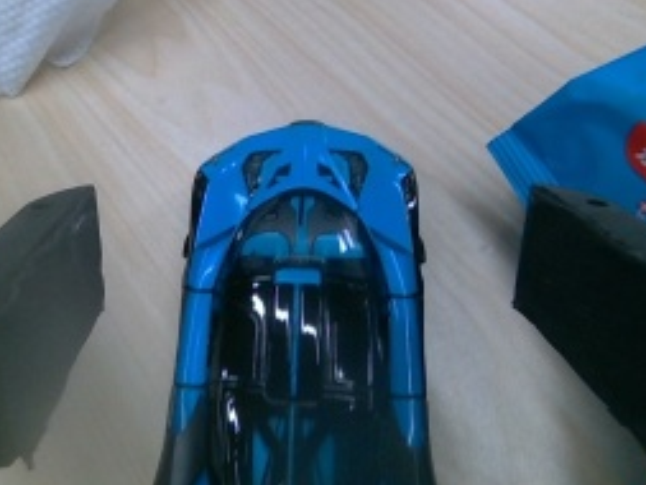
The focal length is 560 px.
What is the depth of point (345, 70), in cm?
21.6
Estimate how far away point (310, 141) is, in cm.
17.8
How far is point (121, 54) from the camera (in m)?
0.235
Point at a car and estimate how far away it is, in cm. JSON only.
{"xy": [297, 409], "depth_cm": 12.3}
